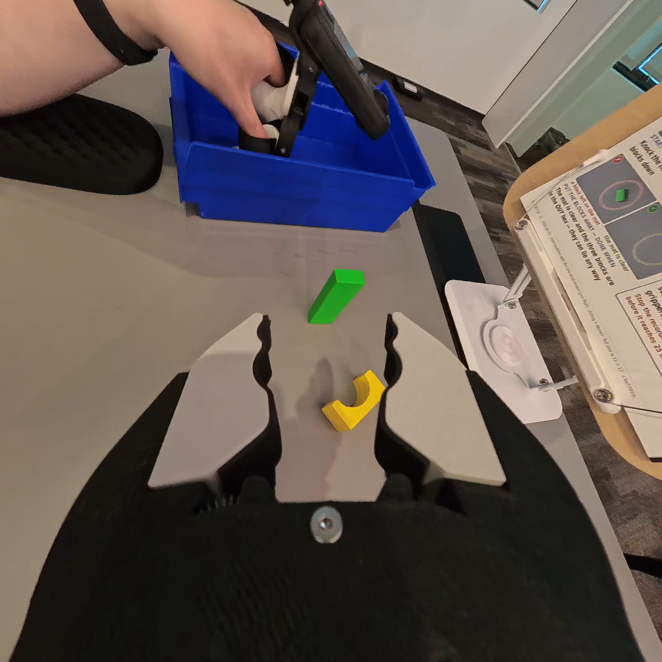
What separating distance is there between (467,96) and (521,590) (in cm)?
369.2

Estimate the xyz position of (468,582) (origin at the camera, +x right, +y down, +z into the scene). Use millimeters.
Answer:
(21, 39, 43)

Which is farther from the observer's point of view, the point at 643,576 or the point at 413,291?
the point at 643,576

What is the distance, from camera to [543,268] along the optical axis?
28.7cm

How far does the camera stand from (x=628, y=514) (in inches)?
54.96

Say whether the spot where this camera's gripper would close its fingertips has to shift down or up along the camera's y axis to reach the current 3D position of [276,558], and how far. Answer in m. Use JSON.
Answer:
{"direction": "down", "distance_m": 0.044}

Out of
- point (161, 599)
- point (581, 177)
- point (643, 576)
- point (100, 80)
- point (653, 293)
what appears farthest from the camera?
point (643, 576)

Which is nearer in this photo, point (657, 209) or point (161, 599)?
point (161, 599)

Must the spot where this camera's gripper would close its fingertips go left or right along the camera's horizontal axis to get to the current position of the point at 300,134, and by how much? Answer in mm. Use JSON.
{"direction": "left", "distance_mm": 48}

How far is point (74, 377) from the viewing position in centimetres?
22.5

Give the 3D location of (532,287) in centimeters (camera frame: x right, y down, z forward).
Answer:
(139.9, -30.0, 192.9)

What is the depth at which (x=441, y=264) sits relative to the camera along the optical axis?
18.07 inches

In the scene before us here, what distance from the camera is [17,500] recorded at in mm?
188

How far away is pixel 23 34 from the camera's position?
8.43 inches

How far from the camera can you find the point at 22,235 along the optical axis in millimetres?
252

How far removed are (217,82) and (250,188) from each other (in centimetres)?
8.6

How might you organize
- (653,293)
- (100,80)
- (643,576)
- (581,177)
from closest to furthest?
(653,293), (581,177), (100,80), (643,576)

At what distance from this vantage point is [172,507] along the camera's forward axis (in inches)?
2.23

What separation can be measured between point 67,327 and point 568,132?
4.60 m

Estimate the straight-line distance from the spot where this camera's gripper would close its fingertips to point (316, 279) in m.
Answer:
0.22

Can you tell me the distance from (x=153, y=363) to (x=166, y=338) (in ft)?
0.09

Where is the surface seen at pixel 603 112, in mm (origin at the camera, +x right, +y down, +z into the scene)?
(2925, -2344, 2981)

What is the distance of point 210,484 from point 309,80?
1.040 ft

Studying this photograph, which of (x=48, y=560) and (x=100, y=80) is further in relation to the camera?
(x=100, y=80)

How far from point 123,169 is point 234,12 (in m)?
0.18

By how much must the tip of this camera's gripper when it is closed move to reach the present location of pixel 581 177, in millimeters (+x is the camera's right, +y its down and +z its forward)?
(264, -154, 146)

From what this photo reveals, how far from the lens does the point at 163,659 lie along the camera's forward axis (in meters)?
0.04
